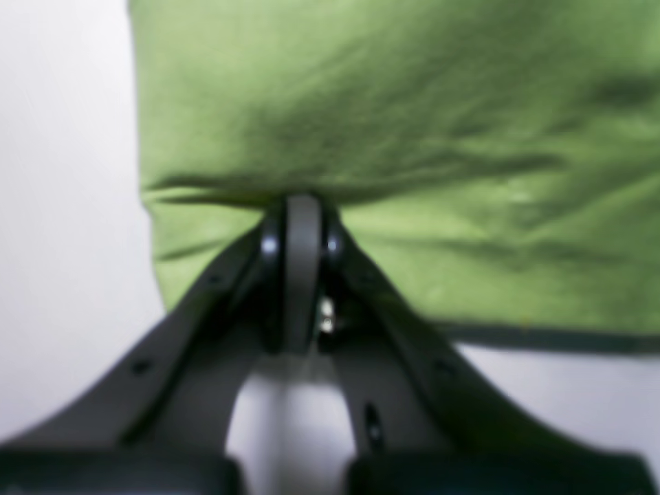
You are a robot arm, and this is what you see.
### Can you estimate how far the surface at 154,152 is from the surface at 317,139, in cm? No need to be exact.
Estimated: 5 centimetres.

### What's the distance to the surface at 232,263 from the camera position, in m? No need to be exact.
Around 0.09 metres.

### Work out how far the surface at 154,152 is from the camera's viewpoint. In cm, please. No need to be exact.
The camera is 10 centimetres from the surface at 154,152.

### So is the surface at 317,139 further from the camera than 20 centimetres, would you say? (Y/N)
N.

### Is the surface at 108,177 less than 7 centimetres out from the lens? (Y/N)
N.

